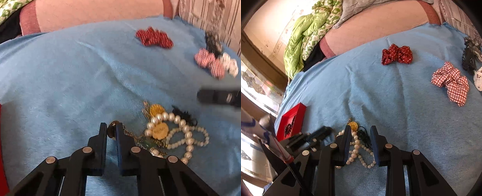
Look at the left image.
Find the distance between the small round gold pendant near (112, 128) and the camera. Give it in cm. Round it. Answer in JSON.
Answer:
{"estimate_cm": 12}
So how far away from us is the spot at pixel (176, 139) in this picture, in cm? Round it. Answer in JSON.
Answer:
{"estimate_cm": 13}
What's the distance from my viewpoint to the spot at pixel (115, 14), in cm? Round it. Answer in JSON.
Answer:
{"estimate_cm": 45}
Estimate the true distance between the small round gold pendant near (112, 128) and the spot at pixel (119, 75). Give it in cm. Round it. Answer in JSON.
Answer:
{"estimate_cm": 11}
